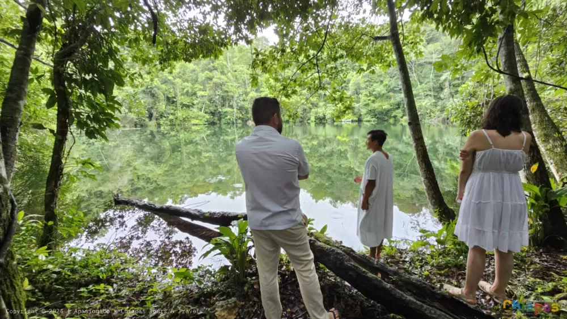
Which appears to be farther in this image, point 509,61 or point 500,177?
point 509,61

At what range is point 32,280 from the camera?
83.5 inches

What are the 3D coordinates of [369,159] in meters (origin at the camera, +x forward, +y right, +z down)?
(2.51, 0.93, 0.00)

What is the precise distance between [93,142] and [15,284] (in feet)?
81.8

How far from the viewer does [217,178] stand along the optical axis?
9.28m

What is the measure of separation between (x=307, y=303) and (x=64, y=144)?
3.13 meters

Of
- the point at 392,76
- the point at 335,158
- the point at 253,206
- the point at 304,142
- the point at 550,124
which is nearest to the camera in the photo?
the point at 253,206

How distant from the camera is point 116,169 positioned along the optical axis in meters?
10.8

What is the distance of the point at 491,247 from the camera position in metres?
1.71

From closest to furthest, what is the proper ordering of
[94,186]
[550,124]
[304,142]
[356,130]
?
[550,124]
[94,186]
[304,142]
[356,130]

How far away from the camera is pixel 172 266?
336cm

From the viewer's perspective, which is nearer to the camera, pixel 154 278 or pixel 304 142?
pixel 154 278

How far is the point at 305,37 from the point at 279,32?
0.45 meters

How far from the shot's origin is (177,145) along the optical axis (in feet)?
62.4

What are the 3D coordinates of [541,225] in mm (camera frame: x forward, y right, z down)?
(2664, 2973, 754)

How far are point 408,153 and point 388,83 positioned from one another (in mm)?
24548

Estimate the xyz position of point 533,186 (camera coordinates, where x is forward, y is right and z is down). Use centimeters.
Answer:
(265, 286, 31)

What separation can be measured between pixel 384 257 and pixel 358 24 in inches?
155

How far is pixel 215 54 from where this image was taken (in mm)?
4125

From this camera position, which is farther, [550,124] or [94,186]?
[94,186]

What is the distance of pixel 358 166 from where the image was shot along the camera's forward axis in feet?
35.4

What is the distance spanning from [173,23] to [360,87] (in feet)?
119

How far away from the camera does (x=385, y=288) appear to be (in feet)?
5.39
